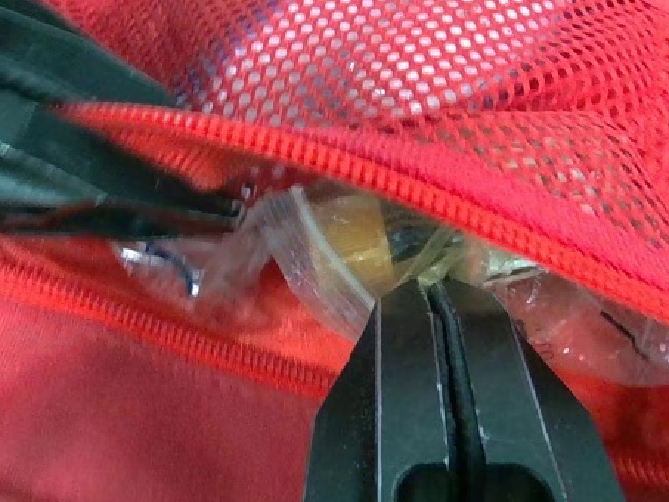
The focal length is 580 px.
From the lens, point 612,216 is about 8.6 cm away.
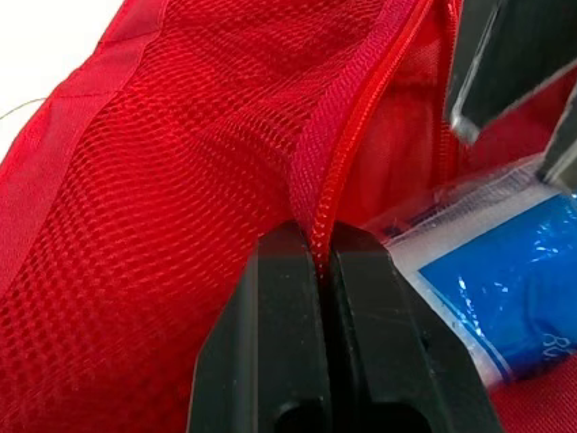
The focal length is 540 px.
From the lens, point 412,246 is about 10.2 cm away.
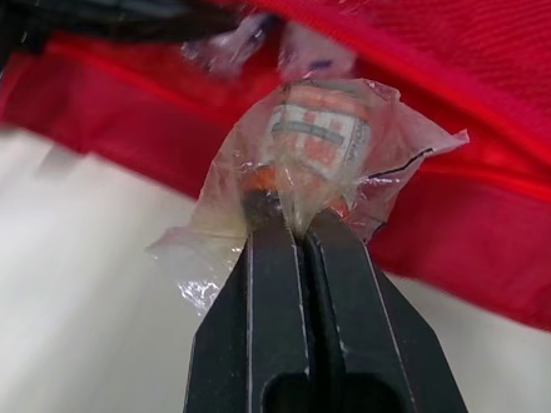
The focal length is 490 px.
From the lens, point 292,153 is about 10.4 cm away.
